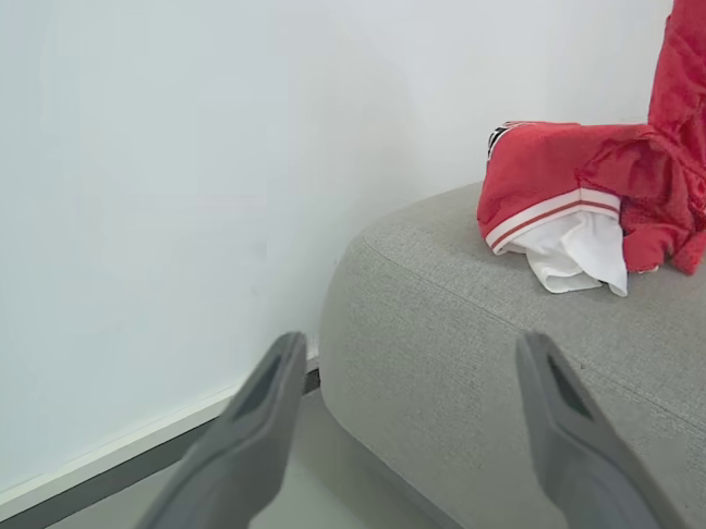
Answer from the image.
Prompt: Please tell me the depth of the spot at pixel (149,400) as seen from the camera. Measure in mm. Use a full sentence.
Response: The distance between the lens and the spot at pixel (149,400) is 610 millimetres.

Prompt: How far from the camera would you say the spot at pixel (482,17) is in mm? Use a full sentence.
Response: Seen from the camera, the spot at pixel (482,17) lies at a depth of 744 millimetres.

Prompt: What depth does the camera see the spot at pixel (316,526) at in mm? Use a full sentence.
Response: The camera sees the spot at pixel (316,526) at a depth of 580 millimetres.

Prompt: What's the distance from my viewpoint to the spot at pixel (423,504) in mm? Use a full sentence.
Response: Looking through the camera, the spot at pixel (423,504) is about 529 millimetres away.

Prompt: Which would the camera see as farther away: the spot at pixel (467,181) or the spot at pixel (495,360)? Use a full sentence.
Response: Between the spot at pixel (495,360) and the spot at pixel (467,181), the one that lies farther from the camera is the spot at pixel (467,181).

